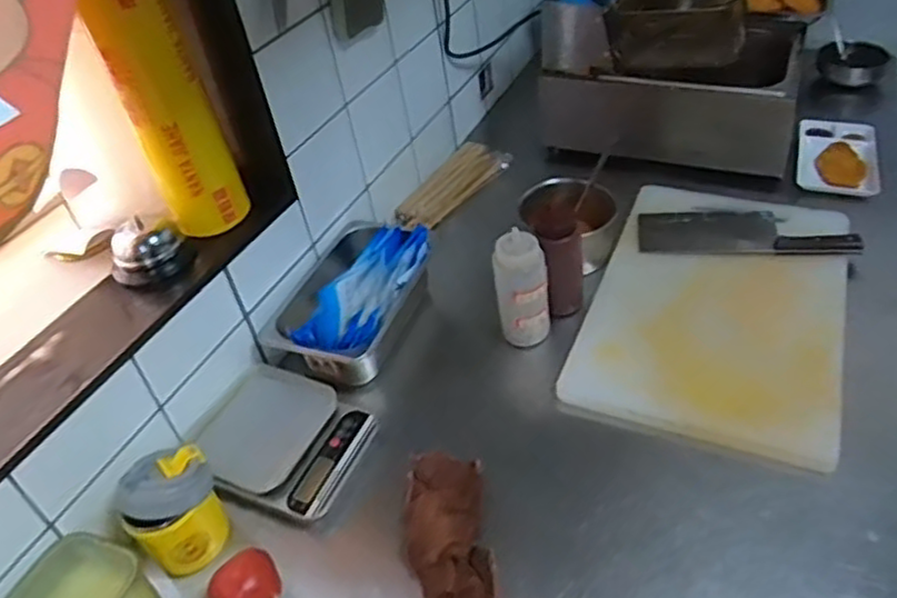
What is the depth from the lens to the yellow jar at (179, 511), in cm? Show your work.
Edges: (150, 454), (194, 574)
Physical size parallel to the image plane ≈ 13.5 cm
Apparent size = √((194 - 150)² + (574 - 454)²) = 128 px
Focal length ≈ 710 px
Depth = focal length × physical size / apparent size = 710 × 13.5 / 128 = 74.9 cm
